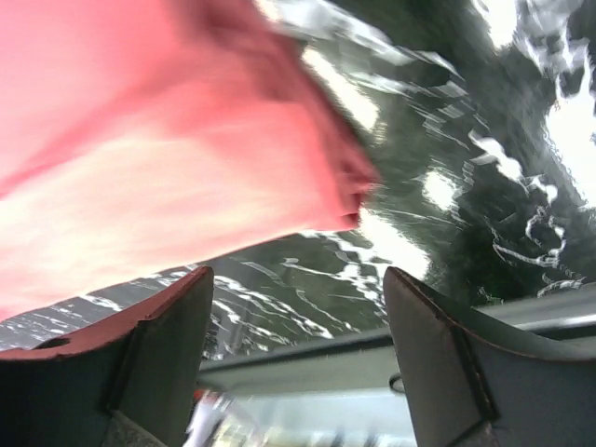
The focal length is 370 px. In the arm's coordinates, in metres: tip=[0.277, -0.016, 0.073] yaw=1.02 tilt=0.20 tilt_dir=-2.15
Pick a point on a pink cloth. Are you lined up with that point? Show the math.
Pink cloth: at (170, 135)
Where the gripper would land: (316, 198)
Gap right in the picture ≈ -0.069 m
Gap up in the picture ≈ 0.026 m
Picture right, in the arm's axes = (cos(yaw), sin(yaw)) = (cos(1.02), sin(1.02)) = (0.523, 0.852)
Picture up, in the arm's axes = (-sin(yaw), cos(yaw)) = (-0.852, 0.523)
Move = gap right · picture right + gap up · picture up = -0.069 · (0.523, 0.852) + 0.026 · (-0.852, 0.523) = (-0.058, -0.045) m
Goal = tip + move = (0.277, -0.016) + (-0.058, -0.045) = (0.219, -0.061) m
Distance to move = √((-0.058)² + (-0.045)²) = 0.073 m
Lined up (within 0.02 m)? 0.073 ≥ 0.02, so no
